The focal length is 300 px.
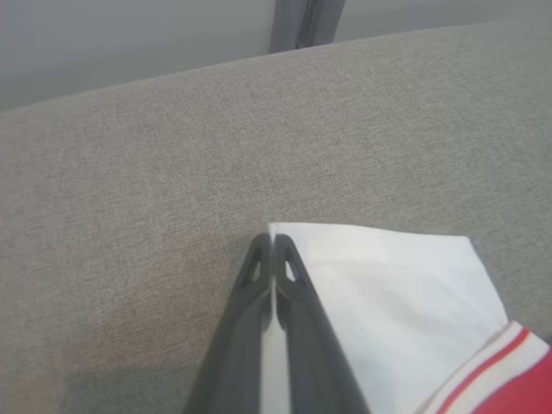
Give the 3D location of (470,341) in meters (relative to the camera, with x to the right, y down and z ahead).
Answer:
(0.086, 0.059, 0.124)

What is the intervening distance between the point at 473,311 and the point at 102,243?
16.3 centimetres

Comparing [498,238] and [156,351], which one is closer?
[156,351]

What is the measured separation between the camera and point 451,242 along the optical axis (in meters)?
0.14

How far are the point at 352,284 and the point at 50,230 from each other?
0.422 ft

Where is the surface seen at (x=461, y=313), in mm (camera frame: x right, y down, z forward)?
(83, 47, 126)

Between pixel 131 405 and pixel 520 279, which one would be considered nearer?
pixel 131 405

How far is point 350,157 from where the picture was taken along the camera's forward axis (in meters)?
0.15

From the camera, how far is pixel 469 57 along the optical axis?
0.655 feet

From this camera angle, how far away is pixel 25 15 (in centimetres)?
29.1

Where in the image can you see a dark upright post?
[309,18]

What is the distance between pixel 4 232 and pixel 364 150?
0.545 feet

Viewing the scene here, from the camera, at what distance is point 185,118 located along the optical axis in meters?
0.15

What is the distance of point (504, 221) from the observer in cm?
15.4

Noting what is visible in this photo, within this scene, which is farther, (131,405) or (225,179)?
(225,179)

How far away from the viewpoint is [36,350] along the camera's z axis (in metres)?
0.10

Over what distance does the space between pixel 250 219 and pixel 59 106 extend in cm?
10.9

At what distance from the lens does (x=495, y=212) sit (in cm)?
15.5
